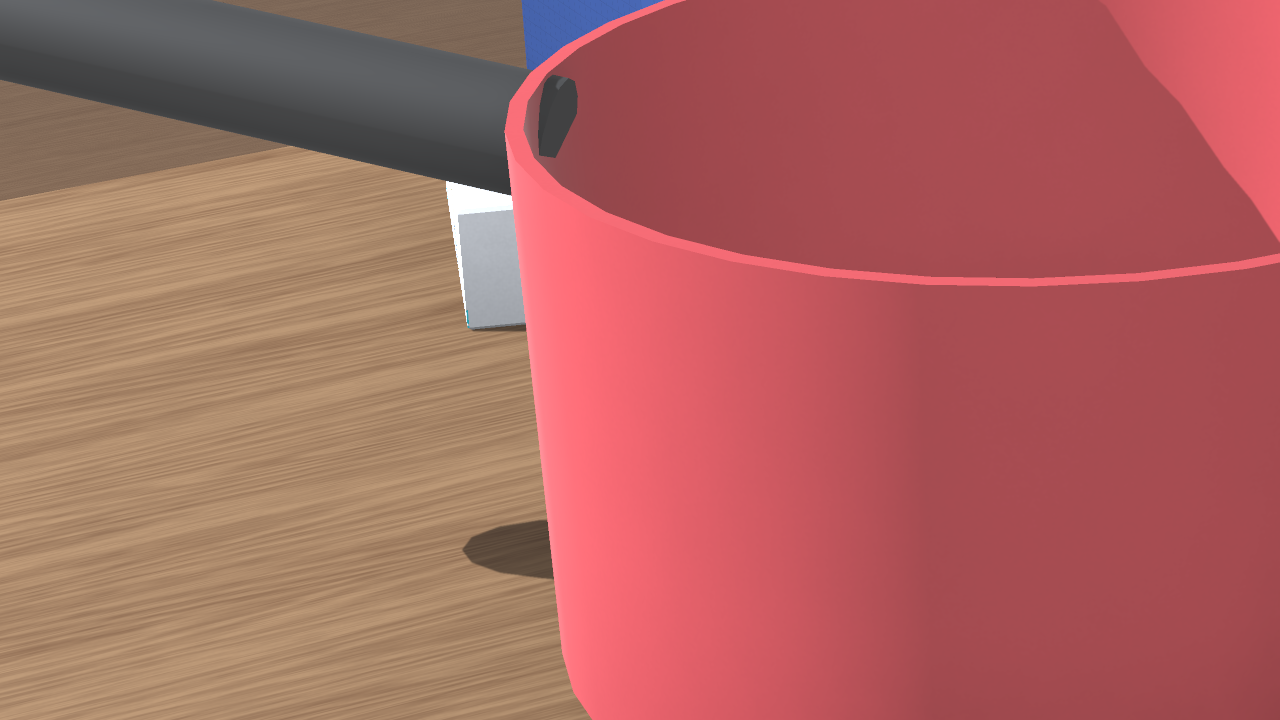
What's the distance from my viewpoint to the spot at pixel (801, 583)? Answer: 0.471m
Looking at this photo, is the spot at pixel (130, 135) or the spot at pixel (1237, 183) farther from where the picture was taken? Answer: the spot at pixel (130, 135)
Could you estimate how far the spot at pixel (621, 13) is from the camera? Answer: 3.473m
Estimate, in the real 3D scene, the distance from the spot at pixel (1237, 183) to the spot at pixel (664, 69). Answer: 0.110m
